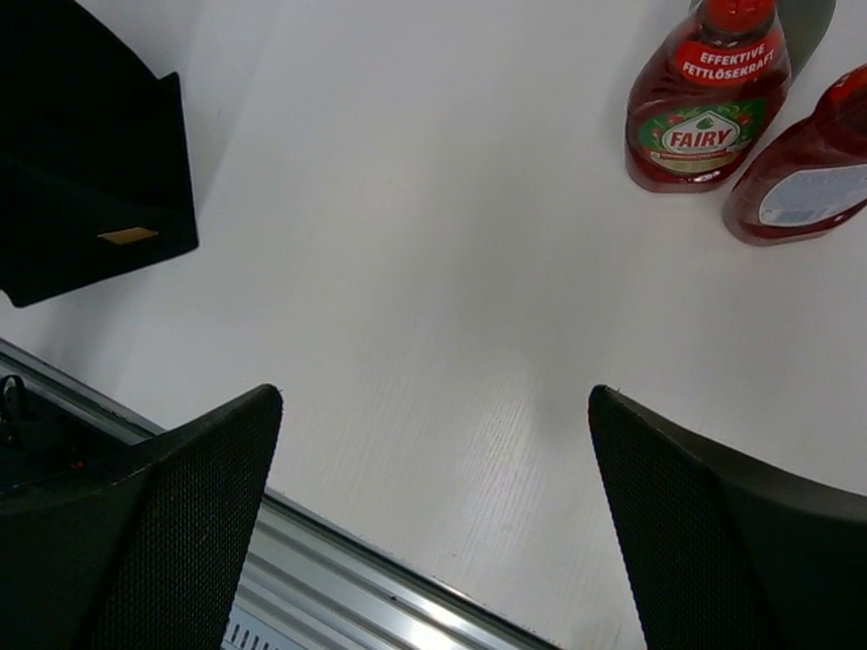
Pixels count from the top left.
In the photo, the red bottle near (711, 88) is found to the right of the gripper.
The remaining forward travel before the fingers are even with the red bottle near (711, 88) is 19.9 centimeters.
